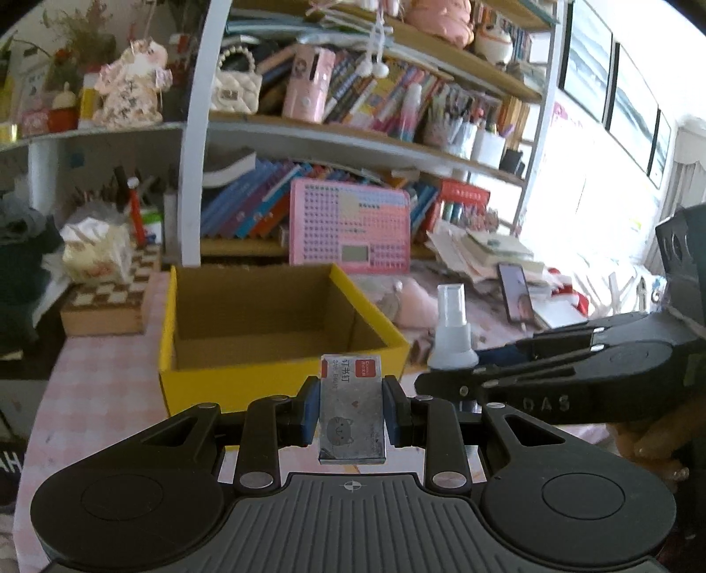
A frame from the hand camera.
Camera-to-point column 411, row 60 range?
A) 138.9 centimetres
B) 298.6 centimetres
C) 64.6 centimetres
C)
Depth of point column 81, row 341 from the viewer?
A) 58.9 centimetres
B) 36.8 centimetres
B)
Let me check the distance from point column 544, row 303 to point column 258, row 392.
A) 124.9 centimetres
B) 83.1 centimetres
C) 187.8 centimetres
B)
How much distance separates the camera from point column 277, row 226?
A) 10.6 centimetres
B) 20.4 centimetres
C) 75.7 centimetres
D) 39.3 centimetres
C)
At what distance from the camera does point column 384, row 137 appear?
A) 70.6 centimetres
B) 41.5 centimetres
A)
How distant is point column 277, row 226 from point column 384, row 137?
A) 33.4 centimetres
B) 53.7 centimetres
A)
